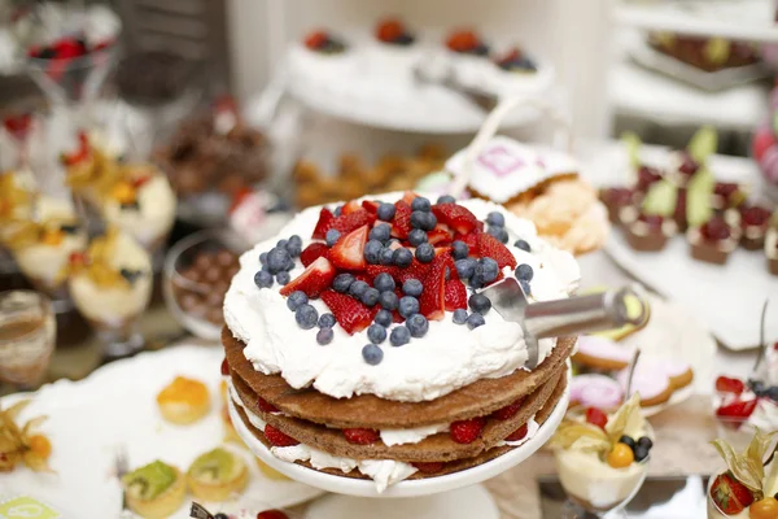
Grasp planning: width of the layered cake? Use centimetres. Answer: I'd estimate 24.6 cm.
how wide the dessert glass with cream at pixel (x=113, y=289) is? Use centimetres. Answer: Roughly 7.7 cm.
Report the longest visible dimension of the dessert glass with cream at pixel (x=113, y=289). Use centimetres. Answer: It comes to about 12.0 cm.
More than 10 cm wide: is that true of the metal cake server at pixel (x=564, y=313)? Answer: nope
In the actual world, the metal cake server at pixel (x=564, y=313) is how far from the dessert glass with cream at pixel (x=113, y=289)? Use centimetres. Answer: About 51.5 cm.
